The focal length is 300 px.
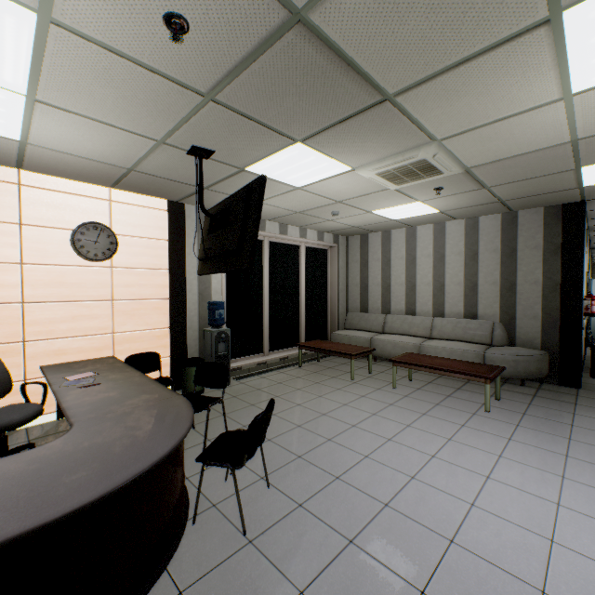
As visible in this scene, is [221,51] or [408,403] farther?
[408,403]

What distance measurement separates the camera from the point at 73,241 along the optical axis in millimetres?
4102

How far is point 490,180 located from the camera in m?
4.19

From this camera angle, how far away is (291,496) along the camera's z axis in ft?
8.35

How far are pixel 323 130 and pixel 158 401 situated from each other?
295cm

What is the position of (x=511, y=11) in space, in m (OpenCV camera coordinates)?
(1.17, -1.56, 1.63)

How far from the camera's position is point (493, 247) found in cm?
614

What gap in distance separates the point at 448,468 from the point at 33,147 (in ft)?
17.8

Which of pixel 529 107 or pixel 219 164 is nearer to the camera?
pixel 529 107

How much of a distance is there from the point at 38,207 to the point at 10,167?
51 cm

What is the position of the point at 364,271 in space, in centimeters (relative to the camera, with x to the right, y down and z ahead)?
(188, -71, 830)

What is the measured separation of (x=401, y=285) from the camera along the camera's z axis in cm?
756

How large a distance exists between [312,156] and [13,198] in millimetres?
3777

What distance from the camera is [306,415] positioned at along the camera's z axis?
165 inches

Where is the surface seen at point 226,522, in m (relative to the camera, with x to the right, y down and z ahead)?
(-0.54, 1.72, 2.27)

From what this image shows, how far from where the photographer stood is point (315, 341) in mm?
7035

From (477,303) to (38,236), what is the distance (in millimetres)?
7708

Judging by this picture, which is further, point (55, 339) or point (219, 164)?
point (55, 339)

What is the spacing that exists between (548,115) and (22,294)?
606 cm

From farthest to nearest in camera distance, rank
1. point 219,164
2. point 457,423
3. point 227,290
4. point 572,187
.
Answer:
point 227,290, point 572,187, point 457,423, point 219,164

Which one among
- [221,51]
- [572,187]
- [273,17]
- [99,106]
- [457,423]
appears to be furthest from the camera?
[572,187]

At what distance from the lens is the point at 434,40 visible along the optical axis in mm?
1814

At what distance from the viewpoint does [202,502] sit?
248cm
